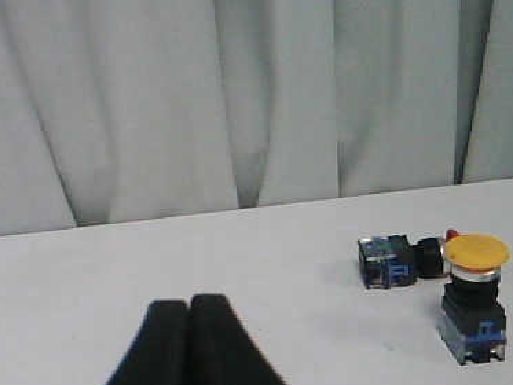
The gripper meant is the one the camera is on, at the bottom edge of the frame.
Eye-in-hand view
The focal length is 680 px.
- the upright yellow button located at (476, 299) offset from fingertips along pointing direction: 0.258m
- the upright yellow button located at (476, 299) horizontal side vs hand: Right
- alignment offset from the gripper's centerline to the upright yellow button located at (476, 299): 0.167m to the right and 0.138m down
